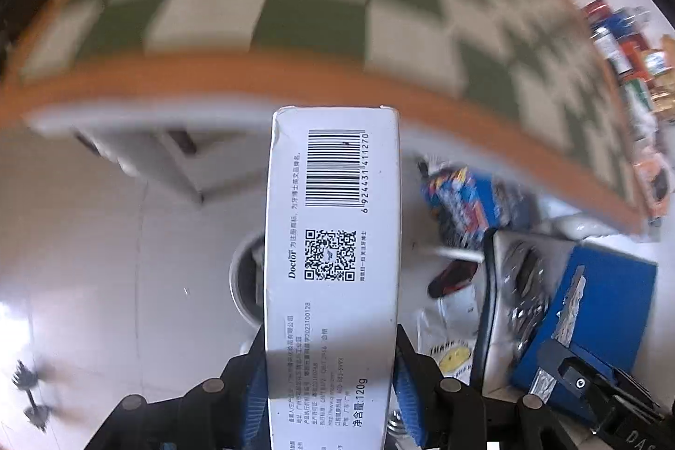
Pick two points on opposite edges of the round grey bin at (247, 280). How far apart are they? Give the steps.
Real size ≈ 17.5 cm
Opposite edges: (246, 320), (247, 237)
Size in the image = √((247 - 246)² + (320 - 237)²) = 83 px
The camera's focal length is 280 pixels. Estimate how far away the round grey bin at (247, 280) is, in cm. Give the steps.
Depth = focal length × real size / size in the image = 280 × 17.5 / 83 = 59.0 cm
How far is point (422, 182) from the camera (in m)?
0.949
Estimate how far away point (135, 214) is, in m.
0.739
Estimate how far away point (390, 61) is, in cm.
14.4
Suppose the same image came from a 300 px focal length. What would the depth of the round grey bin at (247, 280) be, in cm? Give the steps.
Depth = focal length × real size / size in the image = 300 × 17.5 / 83 = 63.3 cm
